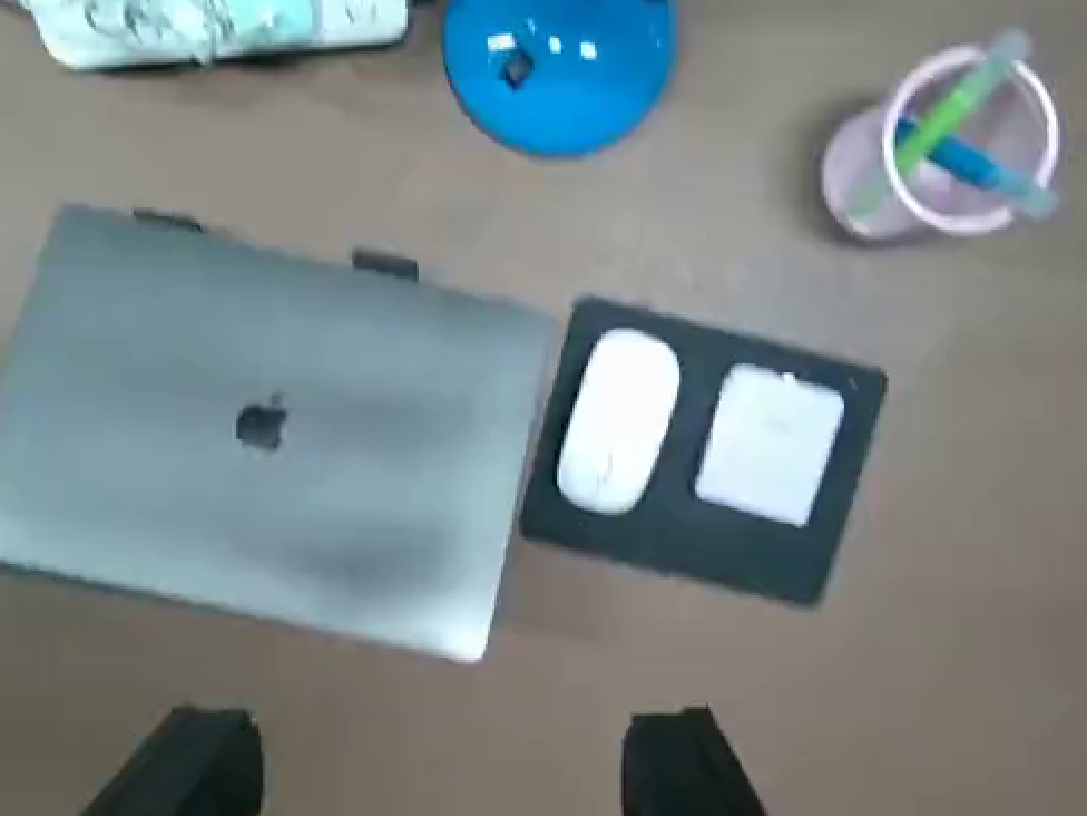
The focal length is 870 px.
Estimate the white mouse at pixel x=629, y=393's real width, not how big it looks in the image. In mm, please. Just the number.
57

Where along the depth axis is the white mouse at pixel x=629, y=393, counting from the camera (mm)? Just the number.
526

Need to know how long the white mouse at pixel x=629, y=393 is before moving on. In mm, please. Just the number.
115

